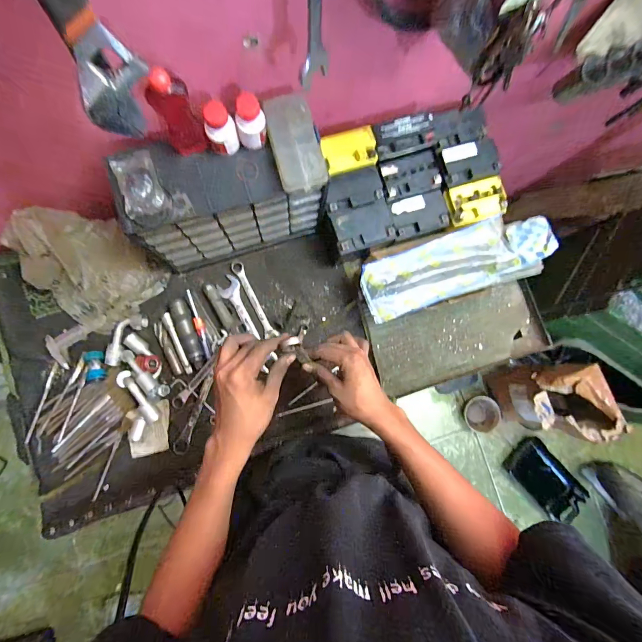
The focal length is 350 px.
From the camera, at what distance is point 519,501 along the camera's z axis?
135.2cm

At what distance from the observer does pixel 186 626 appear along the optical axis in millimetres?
354

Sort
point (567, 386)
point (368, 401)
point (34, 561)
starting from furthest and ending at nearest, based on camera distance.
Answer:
point (34, 561), point (567, 386), point (368, 401)

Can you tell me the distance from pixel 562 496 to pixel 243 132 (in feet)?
5.347

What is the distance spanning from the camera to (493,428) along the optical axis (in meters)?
1.395

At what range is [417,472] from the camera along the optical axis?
430 mm

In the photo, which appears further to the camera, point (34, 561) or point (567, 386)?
point (34, 561)

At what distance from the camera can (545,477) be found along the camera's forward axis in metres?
1.353

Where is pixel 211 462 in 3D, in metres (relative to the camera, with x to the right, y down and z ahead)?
(-0.129, 0.166, 0.413)

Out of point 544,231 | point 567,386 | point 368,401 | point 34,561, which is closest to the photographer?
point 368,401

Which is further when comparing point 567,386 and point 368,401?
point 567,386

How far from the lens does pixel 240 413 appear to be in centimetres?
40.6

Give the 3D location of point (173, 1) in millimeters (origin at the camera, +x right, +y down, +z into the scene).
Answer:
(-156, -339, 371)

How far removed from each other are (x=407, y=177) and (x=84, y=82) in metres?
0.510

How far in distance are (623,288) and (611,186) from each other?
0.393 metres

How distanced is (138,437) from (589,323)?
1.214 meters

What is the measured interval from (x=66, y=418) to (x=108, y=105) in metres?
0.562

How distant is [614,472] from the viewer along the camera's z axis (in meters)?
1.303

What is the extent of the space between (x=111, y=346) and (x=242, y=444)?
0.385 meters

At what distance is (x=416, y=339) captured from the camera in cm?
71.1

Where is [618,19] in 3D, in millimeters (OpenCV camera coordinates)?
(456, -462, 537)

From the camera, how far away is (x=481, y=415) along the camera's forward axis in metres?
1.399

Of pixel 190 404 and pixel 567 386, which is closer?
pixel 190 404
